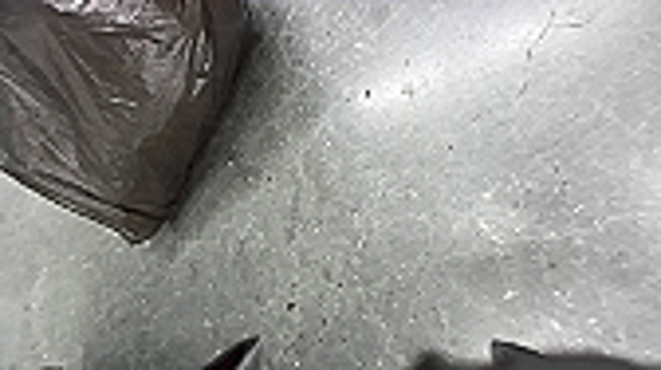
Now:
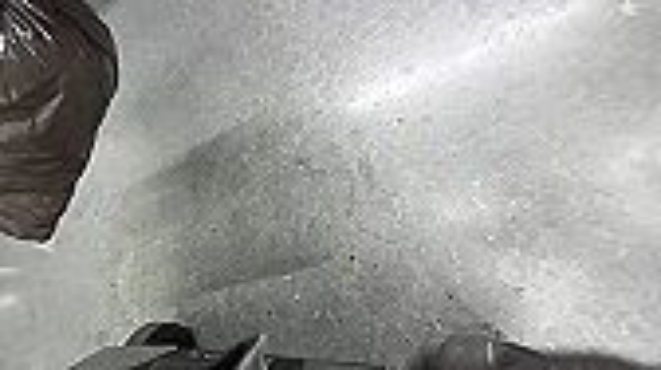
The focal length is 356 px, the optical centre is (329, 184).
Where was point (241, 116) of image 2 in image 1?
hidden
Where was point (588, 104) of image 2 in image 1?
out of view
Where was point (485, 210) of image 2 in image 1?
[500, 244]
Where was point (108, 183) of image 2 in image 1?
hidden
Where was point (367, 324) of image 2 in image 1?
out of view
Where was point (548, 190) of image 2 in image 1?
[619, 215]
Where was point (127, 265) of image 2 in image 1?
[41, 285]
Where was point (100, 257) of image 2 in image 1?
[17, 272]
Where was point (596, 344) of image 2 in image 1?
out of view
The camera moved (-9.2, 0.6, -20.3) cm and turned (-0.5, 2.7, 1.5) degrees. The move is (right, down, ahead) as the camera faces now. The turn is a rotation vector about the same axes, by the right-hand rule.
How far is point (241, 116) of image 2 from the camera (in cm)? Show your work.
In image 1: hidden, so can't triangulate
Estimated depth ≈ 70.8 cm
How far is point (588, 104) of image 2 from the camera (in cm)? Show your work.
In image 1: out of view, so can't triangulate
Estimated depth ≈ 44.6 cm
